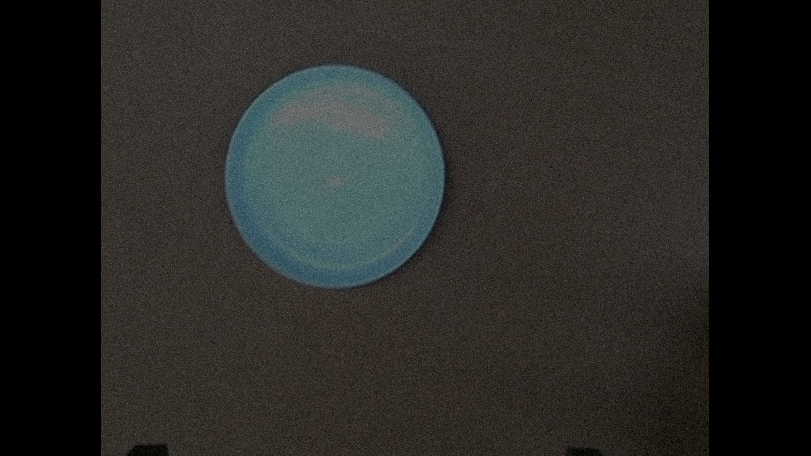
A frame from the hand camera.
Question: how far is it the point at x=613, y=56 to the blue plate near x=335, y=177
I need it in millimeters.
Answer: 254 mm

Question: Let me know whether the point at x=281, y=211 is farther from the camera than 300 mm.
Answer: yep

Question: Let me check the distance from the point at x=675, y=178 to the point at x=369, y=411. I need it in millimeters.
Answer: 330 mm

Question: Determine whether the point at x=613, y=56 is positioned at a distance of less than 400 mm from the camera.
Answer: nope

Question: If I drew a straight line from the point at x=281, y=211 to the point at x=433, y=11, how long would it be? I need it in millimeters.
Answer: 213 mm

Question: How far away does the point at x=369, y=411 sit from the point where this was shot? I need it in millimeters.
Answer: 591 mm

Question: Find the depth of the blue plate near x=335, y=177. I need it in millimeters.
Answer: 573 mm

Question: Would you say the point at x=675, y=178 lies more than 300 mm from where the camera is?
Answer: yep

